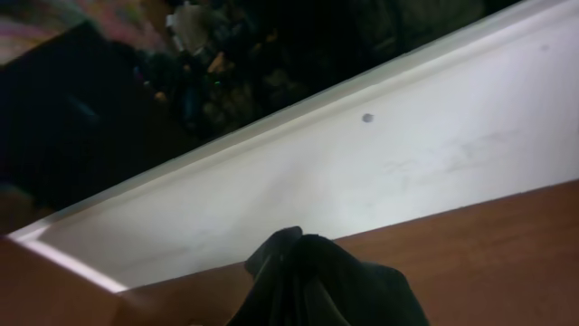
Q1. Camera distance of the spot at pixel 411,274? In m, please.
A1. approximately 0.632 m

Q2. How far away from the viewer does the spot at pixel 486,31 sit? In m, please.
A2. approximately 0.454 m

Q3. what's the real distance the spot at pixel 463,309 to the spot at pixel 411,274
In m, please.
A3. approximately 0.112 m

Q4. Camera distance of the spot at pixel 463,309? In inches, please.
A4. approximately 21.4 in

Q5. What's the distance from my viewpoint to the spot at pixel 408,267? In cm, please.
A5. approximately 64.6 cm

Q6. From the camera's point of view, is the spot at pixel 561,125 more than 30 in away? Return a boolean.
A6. false

